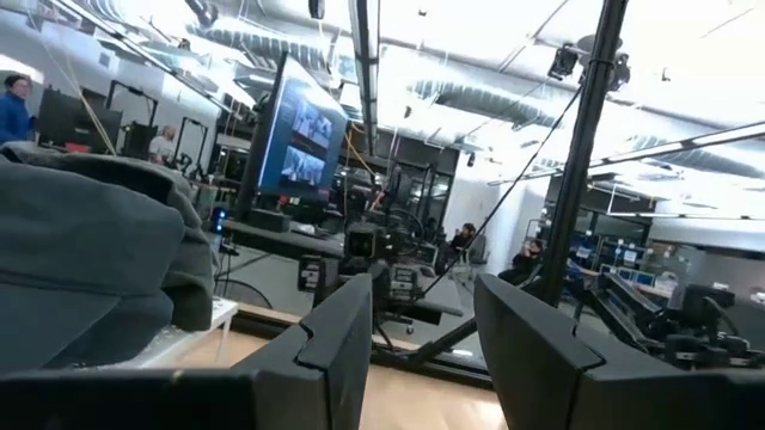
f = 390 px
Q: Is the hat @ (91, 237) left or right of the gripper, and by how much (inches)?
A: 7.4 inches to the left.
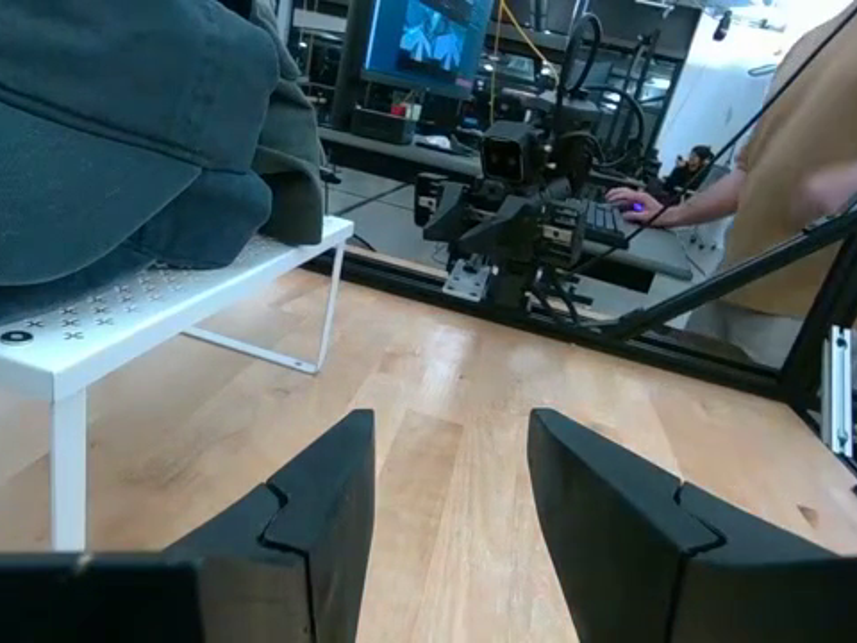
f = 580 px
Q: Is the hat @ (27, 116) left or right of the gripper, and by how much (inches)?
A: 5.5 inches to the left.
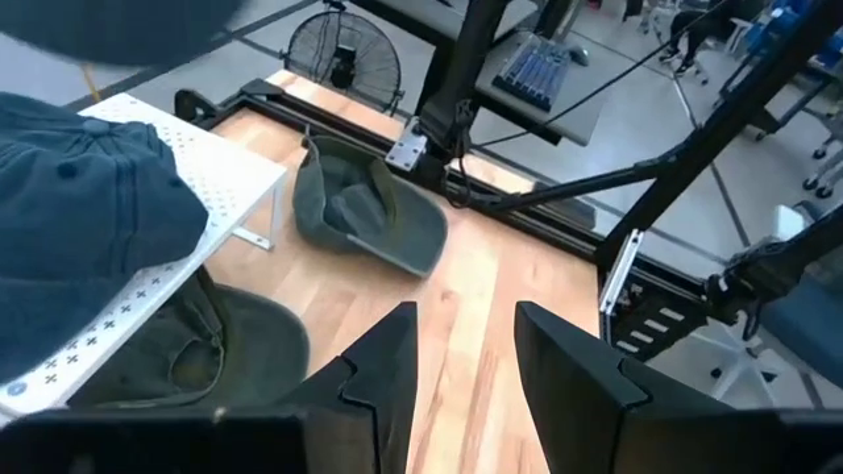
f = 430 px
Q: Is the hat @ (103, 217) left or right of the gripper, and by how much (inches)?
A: 8.7 inches to the left.
